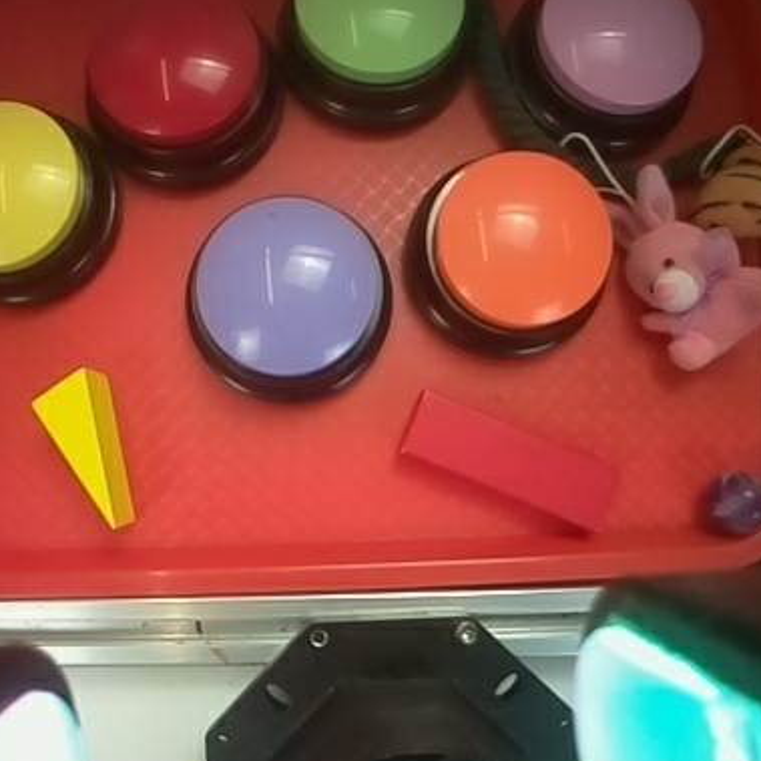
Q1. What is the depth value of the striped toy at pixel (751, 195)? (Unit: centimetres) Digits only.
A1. 25

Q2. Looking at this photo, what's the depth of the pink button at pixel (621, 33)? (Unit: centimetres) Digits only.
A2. 26

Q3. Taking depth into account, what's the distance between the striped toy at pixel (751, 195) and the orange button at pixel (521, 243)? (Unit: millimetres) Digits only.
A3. 101

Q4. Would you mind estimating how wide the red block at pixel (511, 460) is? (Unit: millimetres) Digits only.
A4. 27

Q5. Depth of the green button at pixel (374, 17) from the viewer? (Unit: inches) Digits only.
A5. 10

